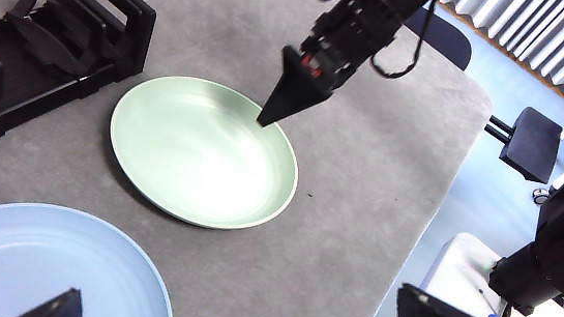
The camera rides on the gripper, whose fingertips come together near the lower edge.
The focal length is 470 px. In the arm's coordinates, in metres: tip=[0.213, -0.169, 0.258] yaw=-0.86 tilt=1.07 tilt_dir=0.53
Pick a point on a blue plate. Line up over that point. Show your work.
Blue plate: at (27, 300)
Going straight down, the gripper lands: below the picture
Error right in the picture ≈ -0.087 m
Error up in the picture ≈ 0.103 m
Picture right, in the arm's axes = (cos(yaw), sin(yaw)) = (cos(-0.86), sin(-0.86)) = (0.652, -0.758)
Picture up, in the arm's axes = (-sin(yaw), cos(yaw)) = (0.758, 0.652)
Move = error right · picture right + error up · picture up = -0.087 · (0.652, -0.758) + 0.103 · (0.758, 0.652) = (0.021, 0.133) m
Goal = tip + move = (0.213, -0.169) + (0.021, 0.133) = (0.234, -0.036) m
Distance to move = √(0.021² + 0.133²) = 0.135 m
Lined up before moving (within 0.02 m)? 0.135 ≥ 0.02, so no
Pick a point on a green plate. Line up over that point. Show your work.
Green plate: at (203, 148)
Going straight down, the gripper lands: below the picture
Error right in the picture ≈ 0.035 m
Error up in the picture ≈ 0.305 m
Picture right, in the arm's axes = (cos(yaw), sin(yaw)) = (cos(-0.86), sin(-0.86)) = (0.652, -0.758)
Picture up, in the arm's axes = (-sin(yaw), cos(yaw)) = (0.758, 0.652)
Move = error right · picture right + error up · picture up = 0.035 · (0.652, -0.758) + 0.305 · (0.758, 0.652) = (0.254, 0.172) m
Goal = tip + move = (0.213, -0.169) + (0.254, 0.172) = (0.467, 0.003) m
Distance to move = √(0.254² + 0.172²) = 0.307 m
Lined up before moving (within 0.02 m)? 0.307 ≥ 0.02, so no
